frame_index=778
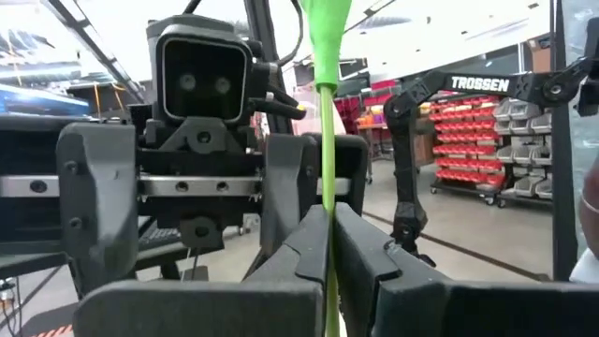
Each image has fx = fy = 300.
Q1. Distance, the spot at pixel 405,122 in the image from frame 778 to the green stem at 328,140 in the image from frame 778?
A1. about 0.59 meters

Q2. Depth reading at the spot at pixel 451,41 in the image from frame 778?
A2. about 4.77 meters

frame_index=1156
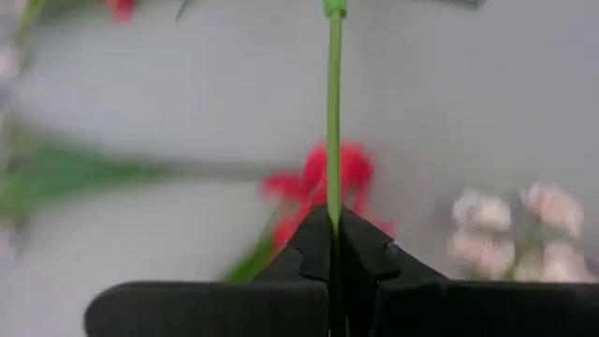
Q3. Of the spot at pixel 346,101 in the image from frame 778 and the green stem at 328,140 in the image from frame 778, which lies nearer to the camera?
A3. the green stem at 328,140 in the image from frame 778

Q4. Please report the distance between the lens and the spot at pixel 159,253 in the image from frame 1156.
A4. about 0.22 meters

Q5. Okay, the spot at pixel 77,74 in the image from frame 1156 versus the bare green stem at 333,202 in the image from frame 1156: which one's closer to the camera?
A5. the bare green stem at 333,202 in the image from frame 1156

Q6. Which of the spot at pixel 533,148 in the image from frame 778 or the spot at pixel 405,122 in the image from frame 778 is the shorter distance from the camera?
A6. the spot at pixel 405,122 in the image from frame 778

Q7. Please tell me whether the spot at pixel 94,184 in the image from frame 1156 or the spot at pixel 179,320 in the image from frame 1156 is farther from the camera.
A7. the spot at pixel 94,184 in the image from frame 1156

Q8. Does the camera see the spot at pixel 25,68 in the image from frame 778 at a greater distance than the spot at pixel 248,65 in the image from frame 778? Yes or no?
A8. yes

